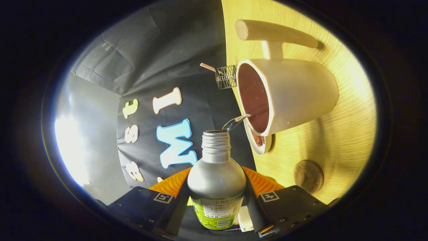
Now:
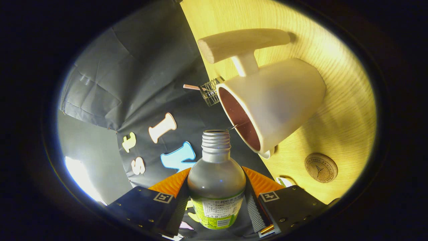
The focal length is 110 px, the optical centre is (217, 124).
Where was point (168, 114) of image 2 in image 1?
[176, 88]
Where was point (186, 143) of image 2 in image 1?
[185, 120]
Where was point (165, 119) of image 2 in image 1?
[172, 93]
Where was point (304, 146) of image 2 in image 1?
[299, 150]
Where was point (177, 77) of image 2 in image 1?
[195, 57]
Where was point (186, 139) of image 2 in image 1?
[186, 116]
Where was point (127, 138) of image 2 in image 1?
[130, 104]
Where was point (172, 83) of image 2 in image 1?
[189, 61]
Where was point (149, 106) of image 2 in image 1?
[160, 78]
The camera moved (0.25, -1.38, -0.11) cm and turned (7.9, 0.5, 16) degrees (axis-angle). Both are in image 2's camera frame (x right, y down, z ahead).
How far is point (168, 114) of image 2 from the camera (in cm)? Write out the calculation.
In image 1: (176, 88)
Lens distortion: too large to triangulate
Depth: about 77.3 cm
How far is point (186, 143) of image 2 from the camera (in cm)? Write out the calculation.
In image 1: (185, 120)
Lens distortion: small
With the camera's turn undone = (185, 120) rotated by (-7.9, -0.5, -16) degrees = (186, 144)
Parallax in y = 144 - 143 = 1 px, too small to triangulate
Depth: about 65.6 cm
